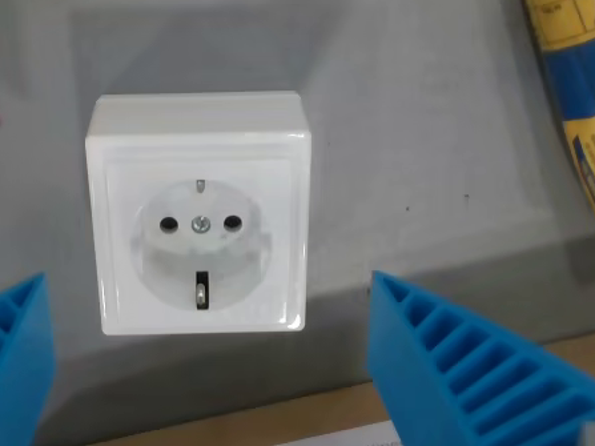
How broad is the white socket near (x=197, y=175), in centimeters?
5.9

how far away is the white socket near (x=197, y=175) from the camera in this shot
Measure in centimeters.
21.5

